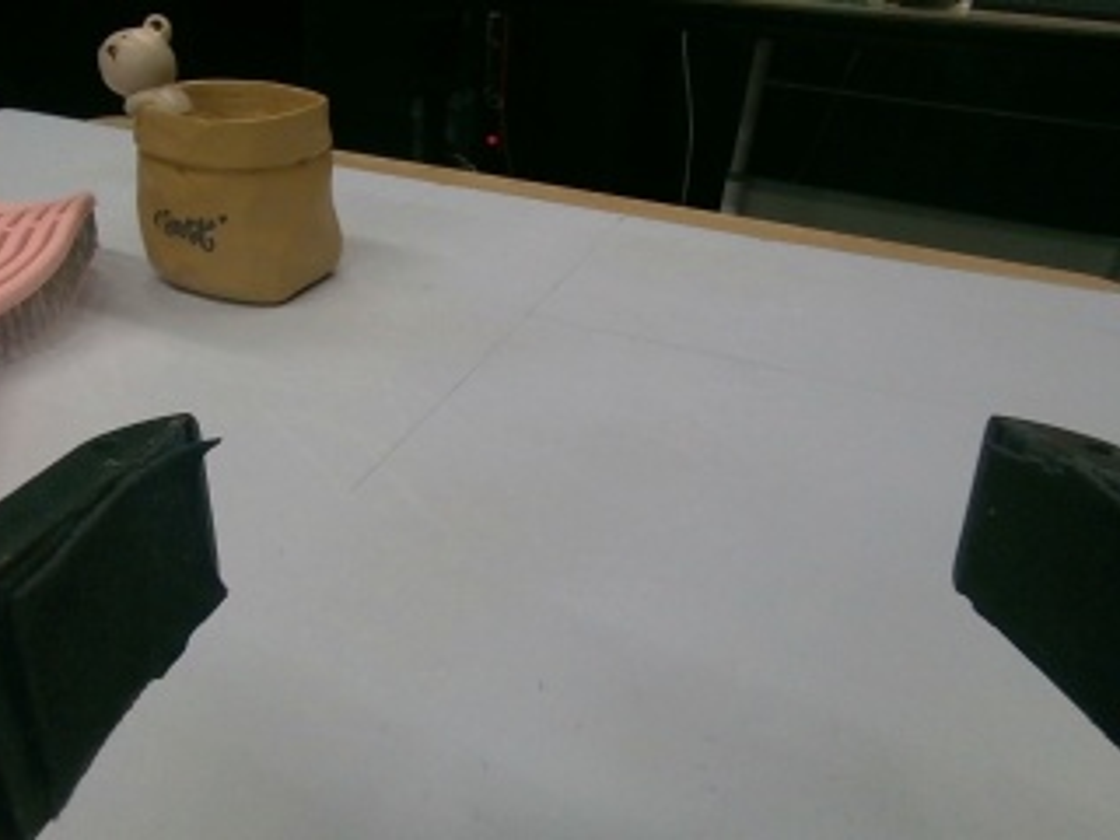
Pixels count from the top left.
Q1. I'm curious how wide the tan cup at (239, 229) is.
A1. Around 3.0 in.

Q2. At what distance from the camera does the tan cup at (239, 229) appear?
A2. Around 11.8 in.

